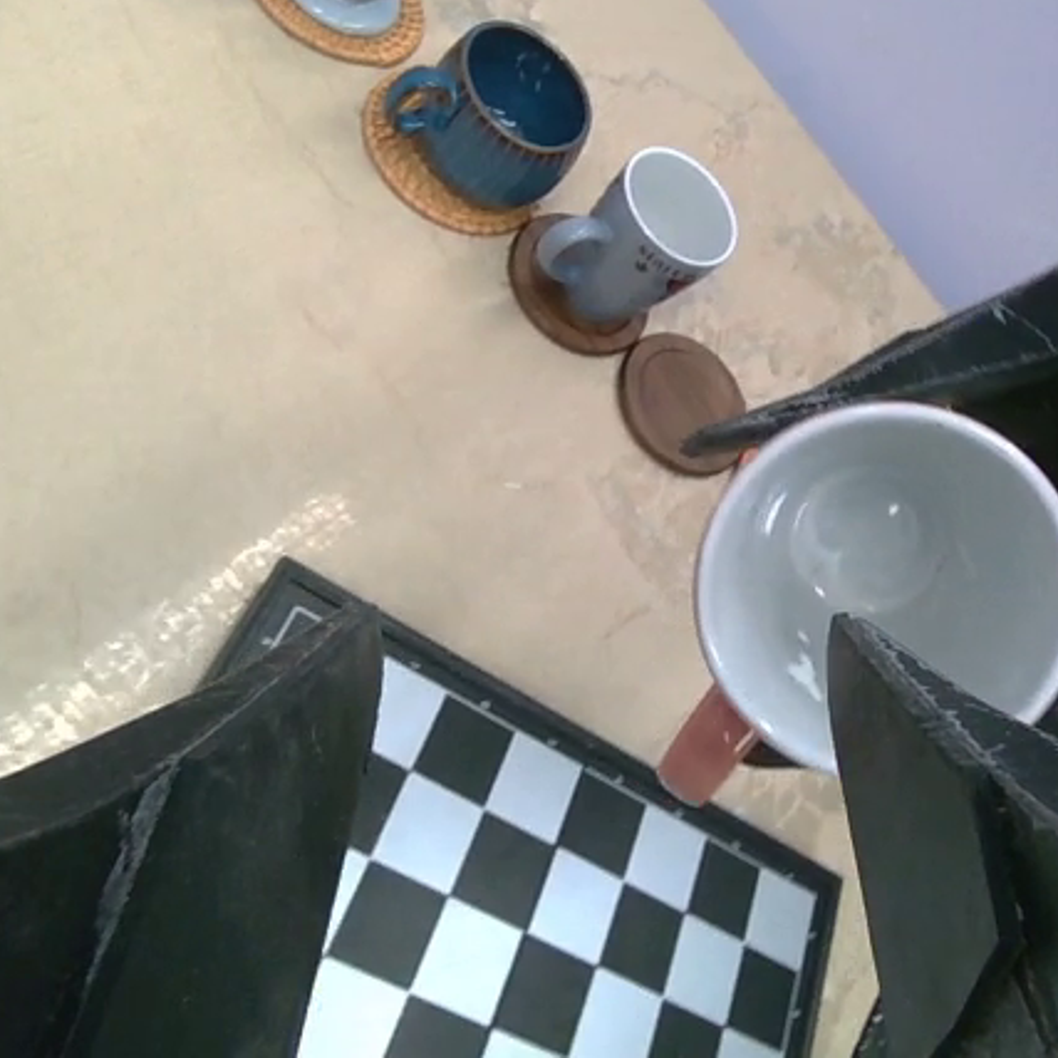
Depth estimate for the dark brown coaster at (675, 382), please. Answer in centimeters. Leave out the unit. 56.5
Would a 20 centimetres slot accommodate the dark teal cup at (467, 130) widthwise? yes
